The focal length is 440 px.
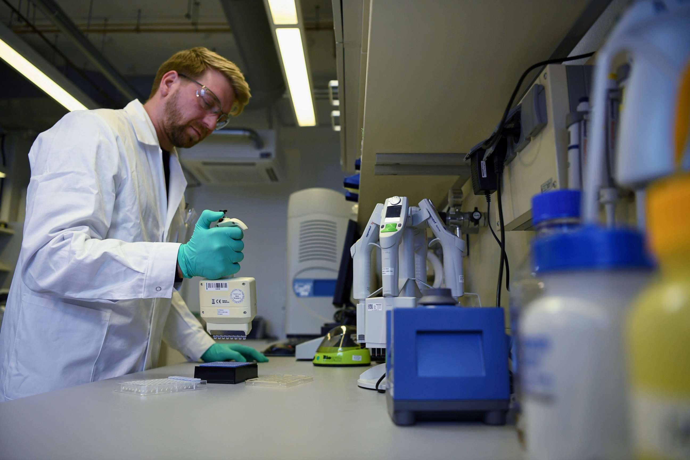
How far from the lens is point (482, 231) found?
5.51ft

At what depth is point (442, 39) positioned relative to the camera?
2.98ft

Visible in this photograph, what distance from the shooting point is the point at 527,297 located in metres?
0.79

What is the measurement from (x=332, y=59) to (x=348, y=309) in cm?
275

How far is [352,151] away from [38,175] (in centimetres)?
173

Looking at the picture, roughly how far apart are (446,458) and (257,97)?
11.4 ft

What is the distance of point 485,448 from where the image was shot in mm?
521

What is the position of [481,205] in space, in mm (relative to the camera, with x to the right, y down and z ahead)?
(521, -95, 1691)

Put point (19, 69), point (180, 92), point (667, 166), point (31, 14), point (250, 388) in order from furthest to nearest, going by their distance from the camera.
point (31, 14) > point (19, 69) > point (180, 92) > point (250, 388) > point (667, 166)

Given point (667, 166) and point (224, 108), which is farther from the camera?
point (224, 108)

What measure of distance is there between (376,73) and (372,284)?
60cm

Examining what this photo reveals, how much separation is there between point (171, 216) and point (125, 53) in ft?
10.8

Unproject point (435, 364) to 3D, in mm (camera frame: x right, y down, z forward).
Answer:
(123, 182, 603)

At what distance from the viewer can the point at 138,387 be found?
3.14 ft

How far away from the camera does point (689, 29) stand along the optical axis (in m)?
0.32

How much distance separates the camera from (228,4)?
271 centimetres

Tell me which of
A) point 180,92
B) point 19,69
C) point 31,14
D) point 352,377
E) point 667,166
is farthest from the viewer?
point 31,14

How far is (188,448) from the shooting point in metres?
0.54

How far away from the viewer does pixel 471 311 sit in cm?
61

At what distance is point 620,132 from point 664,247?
0.32ft

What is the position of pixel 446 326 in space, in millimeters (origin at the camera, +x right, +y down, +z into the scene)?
(138, 132, 605)

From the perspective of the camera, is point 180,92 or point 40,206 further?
point 180,92
